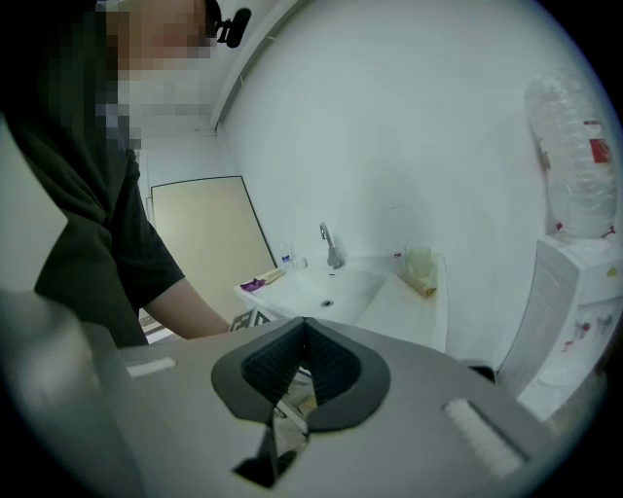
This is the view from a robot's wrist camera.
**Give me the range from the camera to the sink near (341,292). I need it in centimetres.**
74.1 cm from the camera.

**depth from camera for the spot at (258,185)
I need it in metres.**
About 1.247 m.

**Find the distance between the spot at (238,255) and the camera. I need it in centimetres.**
It's about 124.9 cm away.

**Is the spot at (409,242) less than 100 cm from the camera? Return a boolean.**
true

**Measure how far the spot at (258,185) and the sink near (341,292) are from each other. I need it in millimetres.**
About 1141 mm apart.

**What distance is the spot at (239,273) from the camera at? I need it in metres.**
That's 1.224 m.

